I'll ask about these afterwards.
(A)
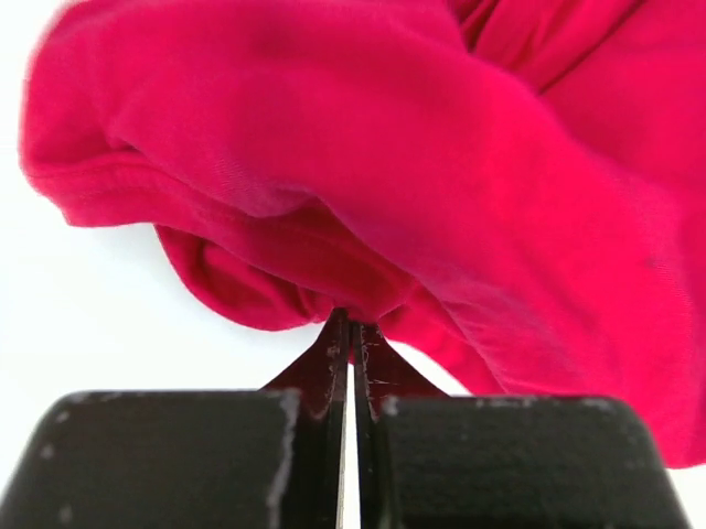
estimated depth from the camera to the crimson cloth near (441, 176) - 116 millimetres.
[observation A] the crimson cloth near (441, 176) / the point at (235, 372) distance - 125 millimetres.
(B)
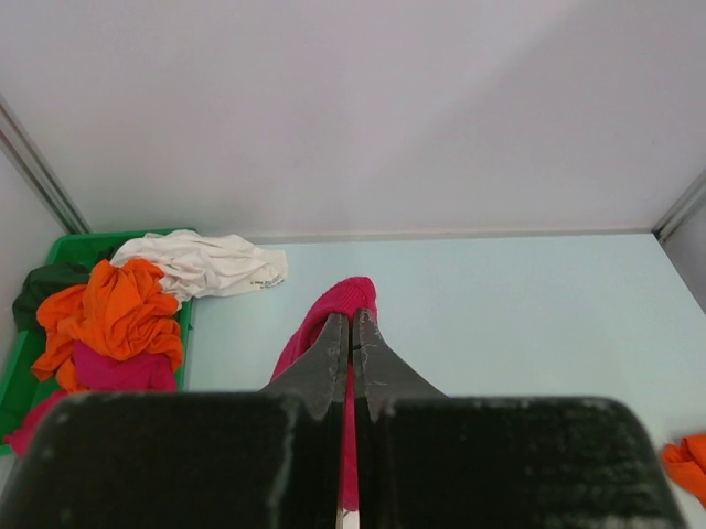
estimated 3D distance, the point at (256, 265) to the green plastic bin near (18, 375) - 381 millimetres.
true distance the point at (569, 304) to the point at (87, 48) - 856 millimetres.
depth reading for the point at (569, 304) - 790 millimetres.
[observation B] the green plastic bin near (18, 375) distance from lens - 613 millimetres.
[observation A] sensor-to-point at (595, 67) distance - 148 millimetres.
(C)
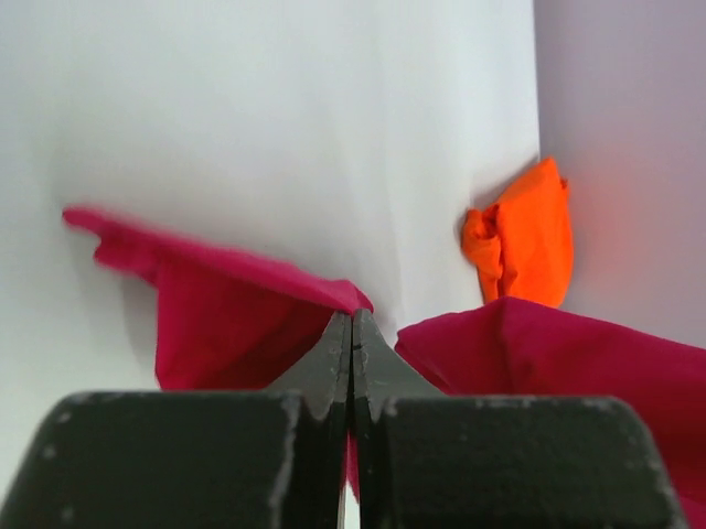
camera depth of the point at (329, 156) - 333 millimetres.
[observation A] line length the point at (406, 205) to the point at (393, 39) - 43 millimetres.
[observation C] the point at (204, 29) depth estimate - 260 millimetres.
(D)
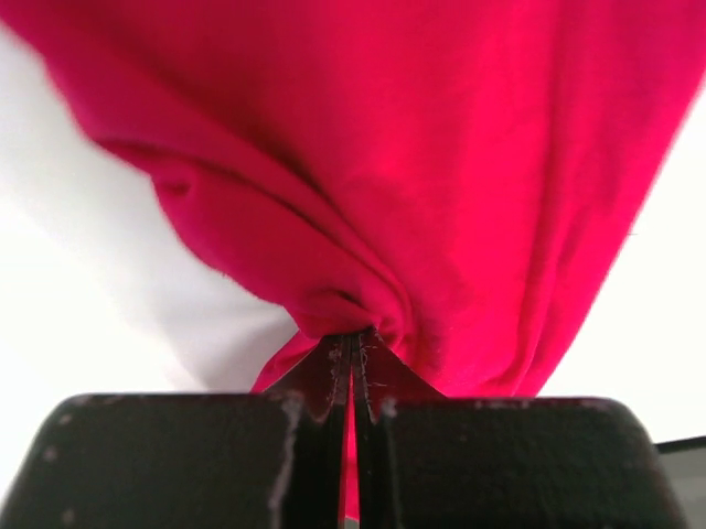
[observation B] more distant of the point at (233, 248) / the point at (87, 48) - The point at (233, 248).
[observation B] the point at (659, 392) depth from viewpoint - 691 millimetres.
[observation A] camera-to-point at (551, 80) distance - 150 millimetres.
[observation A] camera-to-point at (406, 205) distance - 117 millimetres.
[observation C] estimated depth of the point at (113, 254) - 224 millimetres.
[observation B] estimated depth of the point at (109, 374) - 549 millimetres.
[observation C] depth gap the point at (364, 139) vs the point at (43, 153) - 149 millimetres.
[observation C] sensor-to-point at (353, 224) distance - 356 millimetres.
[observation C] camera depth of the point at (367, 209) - 365 millimetres.
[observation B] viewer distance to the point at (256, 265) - 768 millimetres.
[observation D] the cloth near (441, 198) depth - 120 millimetres.
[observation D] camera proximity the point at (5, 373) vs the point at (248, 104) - The point at (248, 104).
